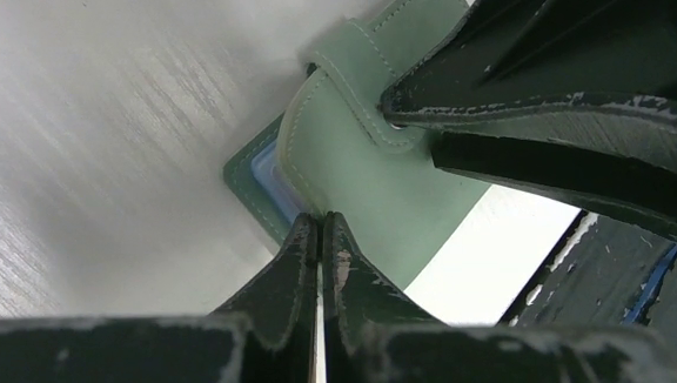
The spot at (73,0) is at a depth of 5.0 in.
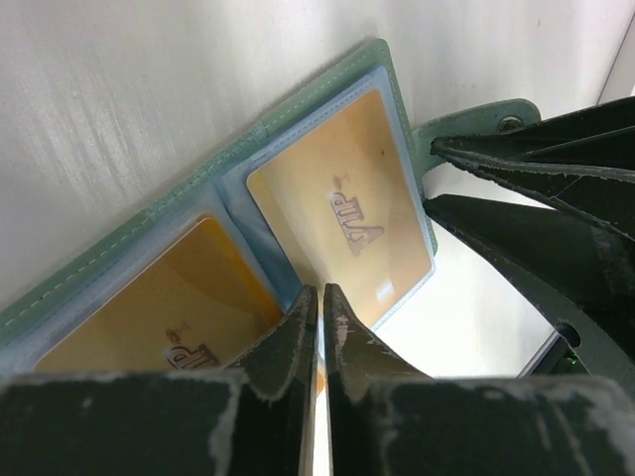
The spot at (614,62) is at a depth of 12.3 in.
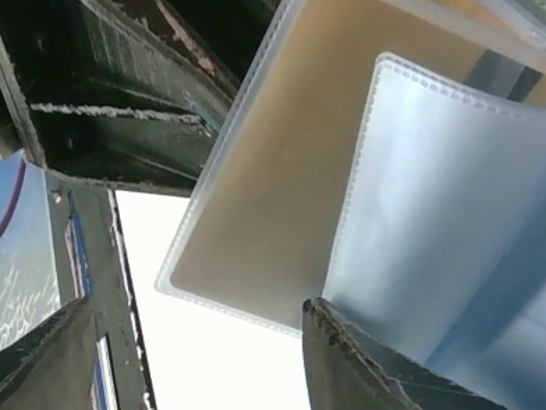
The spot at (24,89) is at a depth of 5.9 in.
